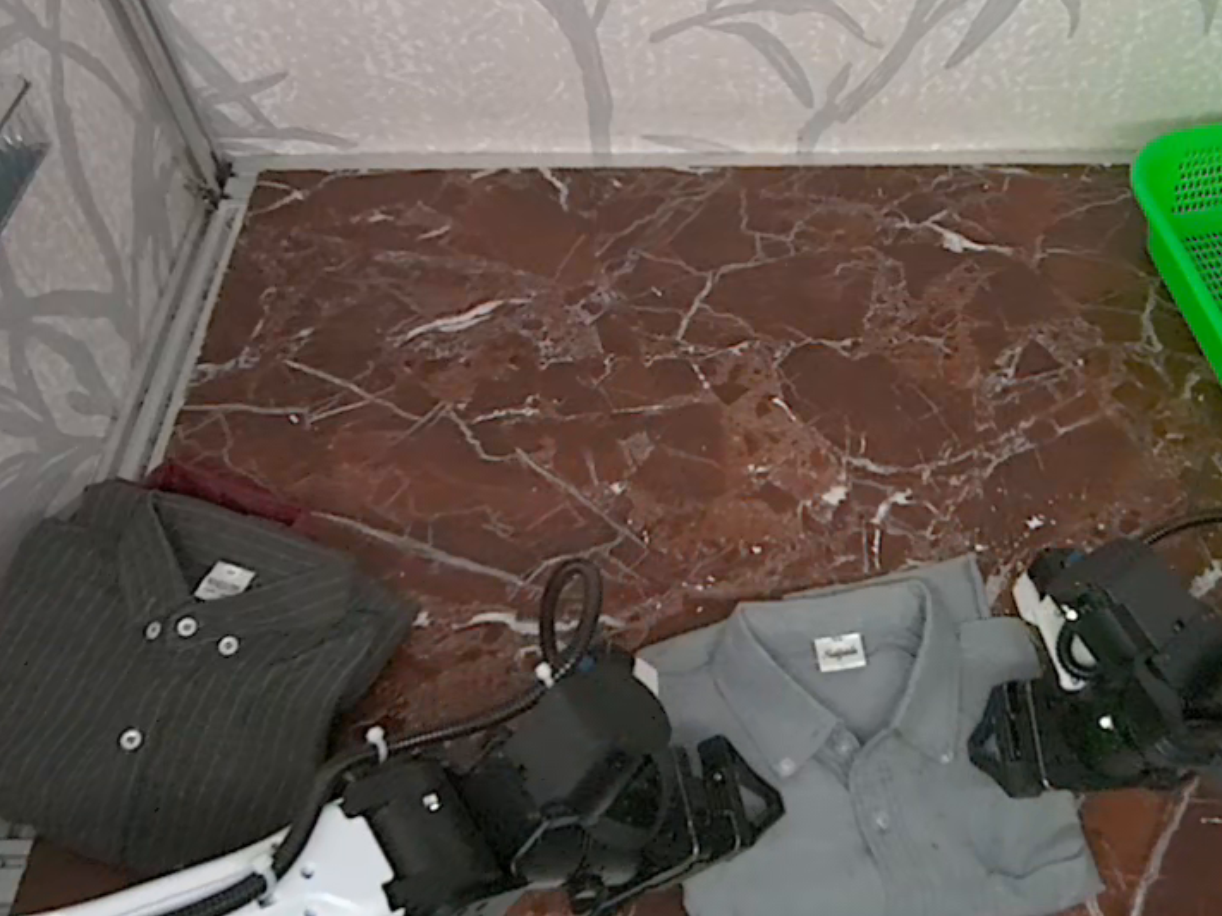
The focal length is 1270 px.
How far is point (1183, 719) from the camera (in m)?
0.662
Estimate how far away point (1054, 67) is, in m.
1.218
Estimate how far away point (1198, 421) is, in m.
1.063
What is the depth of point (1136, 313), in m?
1.133
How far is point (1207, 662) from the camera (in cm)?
68.8
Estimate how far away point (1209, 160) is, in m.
1.157
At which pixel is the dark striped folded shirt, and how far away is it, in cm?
(153, 633), 87.2 cm
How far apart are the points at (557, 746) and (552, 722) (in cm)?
1.2
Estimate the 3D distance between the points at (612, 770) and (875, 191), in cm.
70.0
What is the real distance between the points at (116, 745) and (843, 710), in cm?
47.8
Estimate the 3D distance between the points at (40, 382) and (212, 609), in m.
0.291
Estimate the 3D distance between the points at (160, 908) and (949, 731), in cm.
50.9
